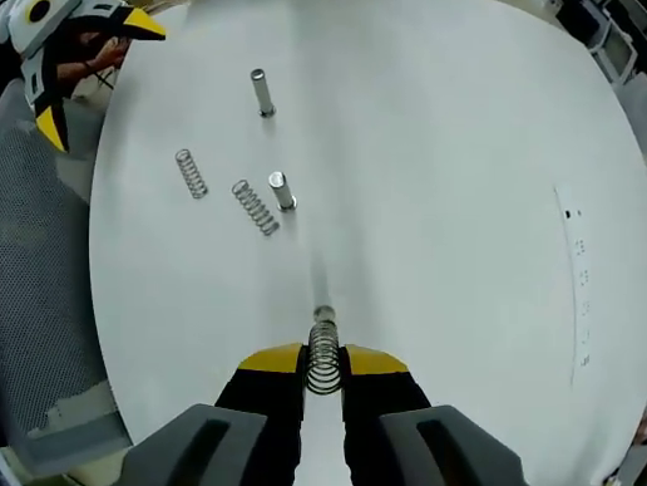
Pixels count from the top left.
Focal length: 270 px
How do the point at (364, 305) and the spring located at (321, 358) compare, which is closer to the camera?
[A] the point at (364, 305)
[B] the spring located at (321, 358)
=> [B] the spring located at (321, 358)
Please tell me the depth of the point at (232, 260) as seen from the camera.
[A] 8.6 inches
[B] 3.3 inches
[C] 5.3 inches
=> [A] 8.6 inches
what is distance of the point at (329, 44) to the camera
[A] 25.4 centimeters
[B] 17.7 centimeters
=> [A] 25.4 centimeters
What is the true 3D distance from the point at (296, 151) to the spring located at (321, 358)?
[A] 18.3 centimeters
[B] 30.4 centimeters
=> [A] 18.3 centimeters
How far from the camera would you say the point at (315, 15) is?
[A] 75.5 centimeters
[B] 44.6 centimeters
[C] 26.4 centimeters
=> [C] 26.4 centimeters
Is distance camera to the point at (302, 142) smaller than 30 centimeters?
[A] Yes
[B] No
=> [A] Yes
